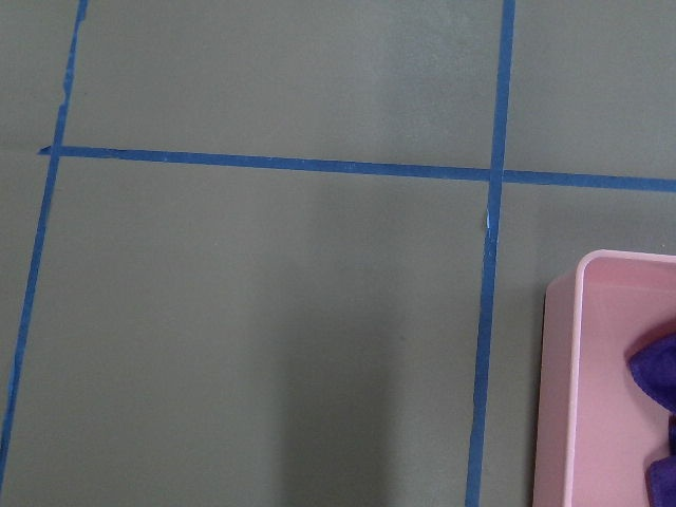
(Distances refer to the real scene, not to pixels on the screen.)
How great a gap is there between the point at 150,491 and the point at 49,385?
0.432ft

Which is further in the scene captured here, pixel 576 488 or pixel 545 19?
pixel 545 19

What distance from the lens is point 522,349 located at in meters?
0.38

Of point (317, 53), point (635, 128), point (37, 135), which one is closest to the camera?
point (635, 128)

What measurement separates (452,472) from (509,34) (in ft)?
1.18

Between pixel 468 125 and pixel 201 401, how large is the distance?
12.65 inches

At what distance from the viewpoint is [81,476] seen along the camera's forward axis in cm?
41.3

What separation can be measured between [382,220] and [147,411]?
0.26m

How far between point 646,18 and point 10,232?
590mm

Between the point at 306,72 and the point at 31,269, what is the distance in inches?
12.22

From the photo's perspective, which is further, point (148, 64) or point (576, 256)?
point (148, 64)

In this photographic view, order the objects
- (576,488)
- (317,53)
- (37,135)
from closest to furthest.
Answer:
(576,488) < (317,53) < (37,135)

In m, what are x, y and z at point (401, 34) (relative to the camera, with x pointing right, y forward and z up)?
(0.055, 0.426, 0.190)

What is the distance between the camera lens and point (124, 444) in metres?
0.41

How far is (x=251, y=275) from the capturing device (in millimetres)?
418

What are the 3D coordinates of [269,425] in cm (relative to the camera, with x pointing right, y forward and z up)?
(-5.7, 39.9, -14.2)

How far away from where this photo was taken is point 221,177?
43.3 cm

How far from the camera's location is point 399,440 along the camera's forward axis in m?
0.38

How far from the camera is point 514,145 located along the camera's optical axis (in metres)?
0.40

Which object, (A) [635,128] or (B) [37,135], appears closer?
(A) [635,128]

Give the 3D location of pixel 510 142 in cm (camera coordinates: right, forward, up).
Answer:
(14.1, 40.1, 9.0)

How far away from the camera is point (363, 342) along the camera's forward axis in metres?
0.40

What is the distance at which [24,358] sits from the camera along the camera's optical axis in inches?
17.23
